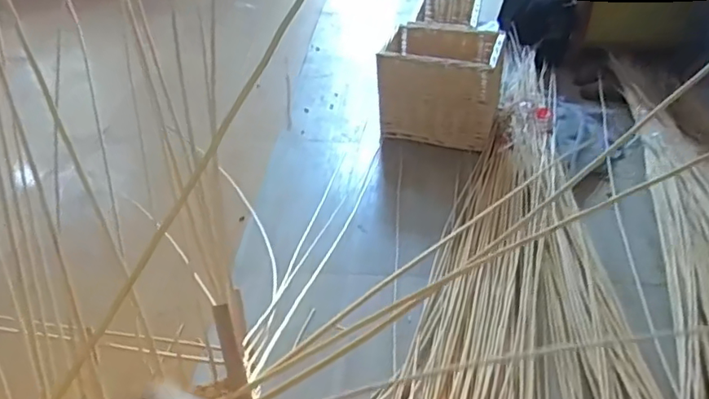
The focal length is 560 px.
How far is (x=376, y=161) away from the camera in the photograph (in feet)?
5.464

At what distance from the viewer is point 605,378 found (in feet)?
3.452

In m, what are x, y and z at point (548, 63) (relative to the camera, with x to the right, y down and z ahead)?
(0.635, -0.445, 1.833)

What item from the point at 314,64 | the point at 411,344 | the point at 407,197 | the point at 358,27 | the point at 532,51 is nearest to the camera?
the point at 411,344

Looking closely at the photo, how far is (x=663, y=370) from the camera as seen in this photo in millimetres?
1068

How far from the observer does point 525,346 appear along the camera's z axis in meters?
1.110

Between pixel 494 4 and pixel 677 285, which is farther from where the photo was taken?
pixel 494 4

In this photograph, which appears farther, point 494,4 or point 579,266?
point 494,4

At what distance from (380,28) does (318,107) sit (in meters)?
1.034

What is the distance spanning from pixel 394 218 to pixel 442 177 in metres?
0.211

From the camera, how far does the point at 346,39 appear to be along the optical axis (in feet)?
7.730

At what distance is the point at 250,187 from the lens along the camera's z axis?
4.944 ft

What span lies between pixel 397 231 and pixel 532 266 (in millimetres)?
332

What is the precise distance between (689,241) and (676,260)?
5.6 centimetres

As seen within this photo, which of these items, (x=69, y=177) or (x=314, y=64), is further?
(x=314, y=64)

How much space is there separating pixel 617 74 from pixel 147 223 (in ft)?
4.861

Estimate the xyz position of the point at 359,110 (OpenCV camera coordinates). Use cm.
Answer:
(1.8, -30.2, 188.8)

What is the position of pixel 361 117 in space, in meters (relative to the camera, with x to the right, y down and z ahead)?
(0.023, -0.272, 1.857)

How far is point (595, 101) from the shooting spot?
5.869ft

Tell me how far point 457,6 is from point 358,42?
57.3 cm

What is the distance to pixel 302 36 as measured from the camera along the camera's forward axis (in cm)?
236.7

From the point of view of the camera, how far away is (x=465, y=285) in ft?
4.014

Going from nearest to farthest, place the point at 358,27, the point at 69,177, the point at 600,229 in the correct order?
the point at 600,229, the point at 69,177, the point at 358,27
